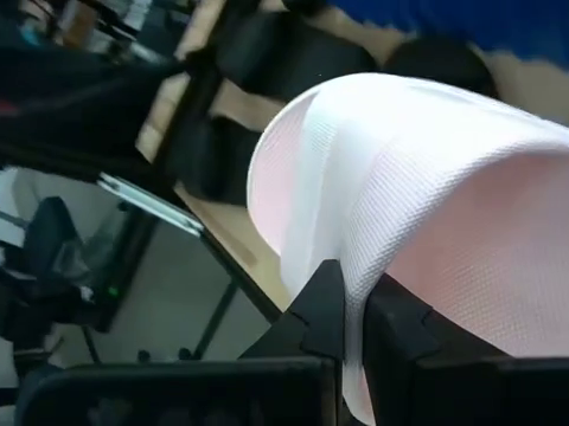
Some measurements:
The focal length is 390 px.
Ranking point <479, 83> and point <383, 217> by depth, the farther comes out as point <479, 83>.
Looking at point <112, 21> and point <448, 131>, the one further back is point <112, 21>.
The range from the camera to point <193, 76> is 58.5 cm.
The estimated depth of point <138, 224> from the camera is 66.6 cm.
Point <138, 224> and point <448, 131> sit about 64.7 cm from each other.
